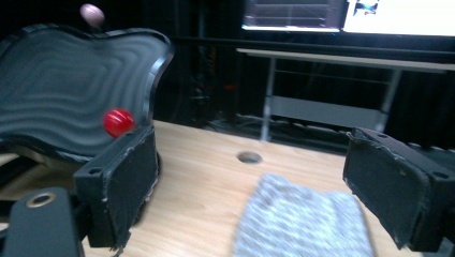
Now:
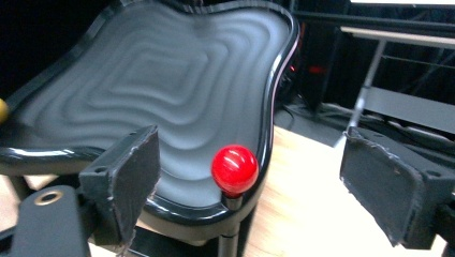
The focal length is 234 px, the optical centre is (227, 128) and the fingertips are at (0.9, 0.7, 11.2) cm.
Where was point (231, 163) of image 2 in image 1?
[116, 119]
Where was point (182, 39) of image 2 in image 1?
[84, 56]
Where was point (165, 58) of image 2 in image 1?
[70, 71]
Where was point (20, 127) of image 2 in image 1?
out of view
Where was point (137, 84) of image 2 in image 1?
[47, 91]
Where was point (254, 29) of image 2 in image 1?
[142, 47]
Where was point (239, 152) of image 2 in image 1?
[122, 113]
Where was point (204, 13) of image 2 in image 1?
[102, 38]
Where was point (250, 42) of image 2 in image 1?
[140, 56]
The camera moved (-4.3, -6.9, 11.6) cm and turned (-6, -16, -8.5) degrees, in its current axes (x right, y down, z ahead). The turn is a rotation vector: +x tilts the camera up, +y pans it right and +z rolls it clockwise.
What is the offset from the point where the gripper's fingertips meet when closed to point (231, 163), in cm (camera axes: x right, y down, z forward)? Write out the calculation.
Match in image 1: (116, 119)
Lens distortion: small
With the camera's turn undone = (116, 119) rotated by (6, 16, 8.5) degrees = (191, 85)
Shift in y = 85 − 163 = -78 px
Pixels from centre = 85 − 128 = -43 px
Depth = (focal length × move down − pixels from centre × move ahead) / shift = (234 × (-6.9) − (-43) × 11.6) / (-78) = (-1614.6 − (-498.8)) / (-78) = -1115.8 / (-78) = 14.3 cm
Right of the camera = (x − centre x) × depth / focal length = (231 − 227) × 14.3 / 234 = 0.2 cm
Down from the camera = (y − centre y) × depth / focal length = (163 − 128) × 14.3 / 234 = 2.1 cm
From the fingertips = (right, down, depth) − fingertips = (0.2, 2.1, 14.3) − (0.9, 0.7, 11.2) = (-0.7, 1.4, 3.1) cm
Between the fingers? no
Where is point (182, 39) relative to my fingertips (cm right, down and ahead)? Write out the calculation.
Match in image 1: (84, 56)
Lens distortion: small, but the parallax is too slight for a reliable depth
Depth by eye ≈ 29.9 cm
Right of the camera = (x − centre x) × depth / focal length = (182 − 227) × 29.9 / 234 = -5.8 cm
Down from the camera = (y − centre y) × depth / focal length = (39 − 128) × 29.9 / 234 = -11.4 cm
From the fingertips = (right, down, depth) − fingertips = (-5.8, -11.4, 29.9) − (0.9, 0.7, 11.2) = (-6.7, -12.1, 18.7) cm
Between the fingers? no
